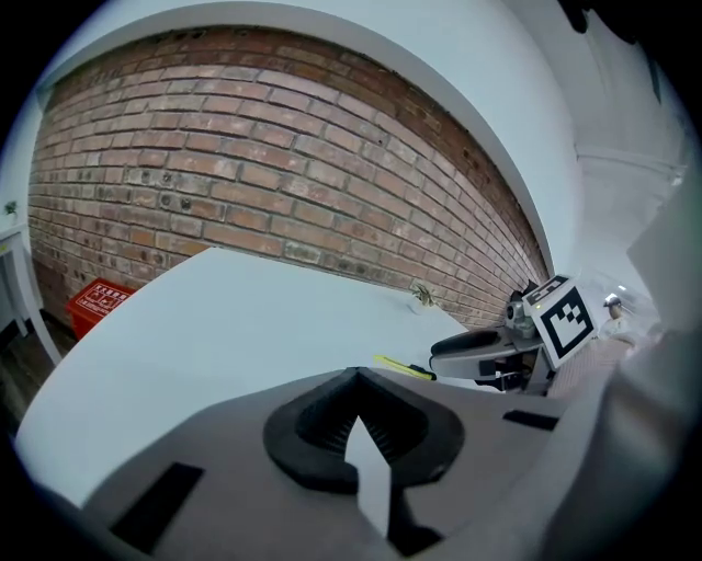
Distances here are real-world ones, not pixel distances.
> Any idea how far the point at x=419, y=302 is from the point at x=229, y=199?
around 57.4 cm
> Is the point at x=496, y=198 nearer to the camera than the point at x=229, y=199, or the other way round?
the point at x=229, y=199
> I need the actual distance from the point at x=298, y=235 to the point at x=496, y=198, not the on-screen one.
around 91.0 cm
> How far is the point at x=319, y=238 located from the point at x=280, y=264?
around 13.5 cm
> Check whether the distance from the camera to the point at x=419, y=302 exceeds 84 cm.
nope
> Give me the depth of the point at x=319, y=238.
around 46.4 cm
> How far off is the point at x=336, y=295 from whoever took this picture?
around 39.5 cm
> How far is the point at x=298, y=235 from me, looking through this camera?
around 44.3 cm
